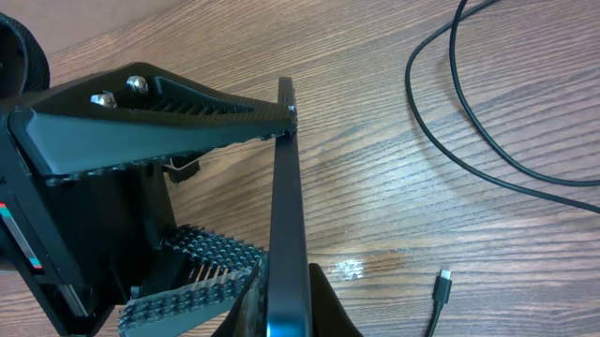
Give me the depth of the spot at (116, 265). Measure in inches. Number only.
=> 5.3
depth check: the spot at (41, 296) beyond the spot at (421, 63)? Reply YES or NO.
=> NO
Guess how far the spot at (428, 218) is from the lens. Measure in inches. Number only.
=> 11.1
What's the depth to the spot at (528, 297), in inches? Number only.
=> 9.7
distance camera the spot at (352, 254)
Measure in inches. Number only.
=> 11.6
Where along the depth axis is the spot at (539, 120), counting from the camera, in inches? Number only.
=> 10.7
